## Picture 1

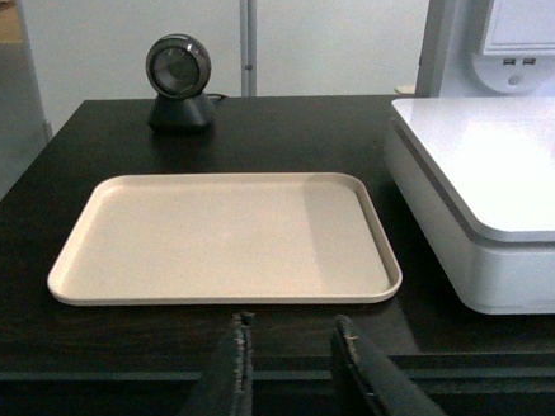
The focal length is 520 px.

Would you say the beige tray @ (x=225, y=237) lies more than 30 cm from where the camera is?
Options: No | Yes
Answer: Yes
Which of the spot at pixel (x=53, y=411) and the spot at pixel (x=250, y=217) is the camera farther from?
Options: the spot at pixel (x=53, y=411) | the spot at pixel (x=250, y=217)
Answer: the spot at pixel (x=250, y=217)
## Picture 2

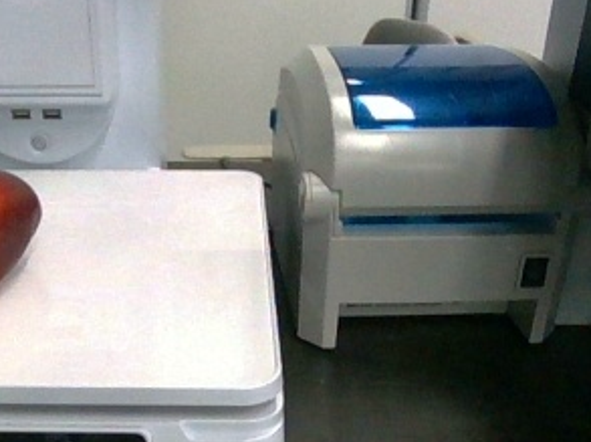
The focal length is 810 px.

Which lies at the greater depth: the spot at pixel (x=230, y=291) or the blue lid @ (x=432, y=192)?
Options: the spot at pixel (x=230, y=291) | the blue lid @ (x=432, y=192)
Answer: the blue lid @ (x=432, y=192)
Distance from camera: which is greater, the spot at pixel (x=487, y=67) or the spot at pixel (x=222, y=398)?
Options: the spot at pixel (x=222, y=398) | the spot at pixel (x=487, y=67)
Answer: the spot at pixel (x=487, y=67)
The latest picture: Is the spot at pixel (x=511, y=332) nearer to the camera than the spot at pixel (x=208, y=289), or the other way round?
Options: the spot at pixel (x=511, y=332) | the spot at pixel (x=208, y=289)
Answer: the spot at pixel (x=208, y=289)
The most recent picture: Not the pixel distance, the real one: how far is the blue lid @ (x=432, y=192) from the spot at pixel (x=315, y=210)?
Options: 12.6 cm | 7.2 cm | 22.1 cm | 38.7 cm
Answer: 7.2 cm
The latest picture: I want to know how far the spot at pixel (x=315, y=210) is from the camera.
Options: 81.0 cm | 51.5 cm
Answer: 51.5 cm
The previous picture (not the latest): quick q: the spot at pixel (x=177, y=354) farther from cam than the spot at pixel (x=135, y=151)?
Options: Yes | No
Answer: No
